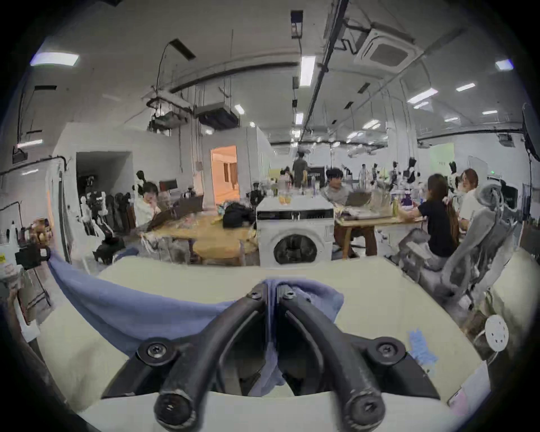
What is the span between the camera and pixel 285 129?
741.3 centimetres

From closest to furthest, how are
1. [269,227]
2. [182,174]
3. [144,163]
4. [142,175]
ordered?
1. [269,227]
2. [142,175]
3. [144,163]
4. [182,174]

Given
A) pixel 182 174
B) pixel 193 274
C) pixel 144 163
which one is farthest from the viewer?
pixel 182 174

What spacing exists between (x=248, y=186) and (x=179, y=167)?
9.412 feet

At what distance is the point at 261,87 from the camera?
540.6cm

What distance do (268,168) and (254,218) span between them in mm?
6644

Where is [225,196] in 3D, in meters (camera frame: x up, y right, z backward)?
(0.799, -1.814, -6.366)

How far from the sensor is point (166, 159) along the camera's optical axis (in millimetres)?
4741

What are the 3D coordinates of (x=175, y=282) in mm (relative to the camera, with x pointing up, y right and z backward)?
(-371, -531, -749)

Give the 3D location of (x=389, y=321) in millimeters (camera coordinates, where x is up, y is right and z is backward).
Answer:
(-397, 453, -404)

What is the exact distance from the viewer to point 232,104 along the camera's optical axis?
20.888ft

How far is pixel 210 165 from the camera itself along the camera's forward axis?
5.924 meters

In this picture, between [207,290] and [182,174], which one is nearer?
[207,290]

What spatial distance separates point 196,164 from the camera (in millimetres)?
5599

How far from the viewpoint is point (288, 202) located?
1278 mm

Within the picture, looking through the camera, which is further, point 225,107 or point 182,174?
point 182,174

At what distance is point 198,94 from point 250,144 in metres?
2.991

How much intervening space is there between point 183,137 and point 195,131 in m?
0.506

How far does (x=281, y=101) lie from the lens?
6.542 m

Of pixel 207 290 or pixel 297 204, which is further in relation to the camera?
pixel 297 204

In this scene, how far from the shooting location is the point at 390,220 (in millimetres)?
1055

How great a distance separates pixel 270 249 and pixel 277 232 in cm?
15.8

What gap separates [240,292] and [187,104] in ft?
16.156
